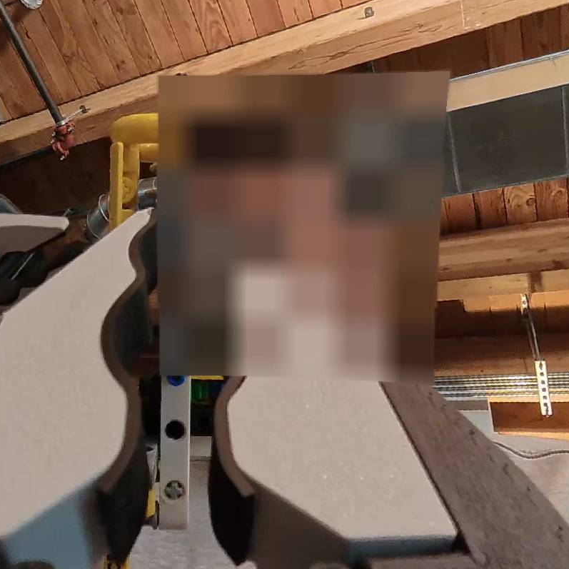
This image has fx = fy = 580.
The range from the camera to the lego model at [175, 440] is 14.8 centimetres.
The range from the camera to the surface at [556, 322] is 344.1 centimetres.
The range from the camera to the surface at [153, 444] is 15.8 centimetres.
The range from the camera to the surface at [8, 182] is 336.8 centimetres.
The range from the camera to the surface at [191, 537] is 34.4 centimetres.
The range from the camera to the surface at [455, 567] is 6.7 centimetres.
